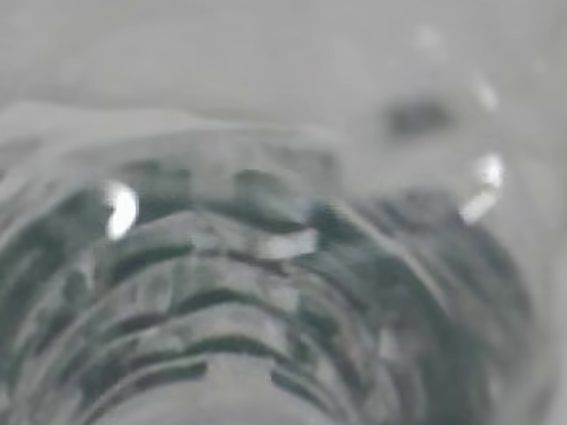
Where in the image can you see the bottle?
[197, 265]

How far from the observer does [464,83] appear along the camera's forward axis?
384mm

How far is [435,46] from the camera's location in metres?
0.37

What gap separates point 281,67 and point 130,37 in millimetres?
73

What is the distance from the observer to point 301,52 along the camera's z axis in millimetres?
373

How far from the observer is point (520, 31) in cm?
37.4

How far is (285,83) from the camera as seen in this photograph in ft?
1.25

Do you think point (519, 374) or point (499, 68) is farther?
point (499, 68)

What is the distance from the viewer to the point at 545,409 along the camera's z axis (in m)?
0.29

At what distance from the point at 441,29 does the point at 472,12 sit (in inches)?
0.58

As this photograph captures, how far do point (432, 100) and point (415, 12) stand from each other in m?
0.04

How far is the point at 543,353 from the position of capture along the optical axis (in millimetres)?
316

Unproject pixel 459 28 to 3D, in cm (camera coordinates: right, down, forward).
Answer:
(7.9, -8.3, 37.0)

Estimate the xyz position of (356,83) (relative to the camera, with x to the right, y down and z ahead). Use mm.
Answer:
(34, -61, 380)

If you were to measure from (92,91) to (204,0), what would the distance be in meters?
0.07

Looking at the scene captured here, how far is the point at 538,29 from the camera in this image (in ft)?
1.23

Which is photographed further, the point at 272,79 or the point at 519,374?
the point at 272,79
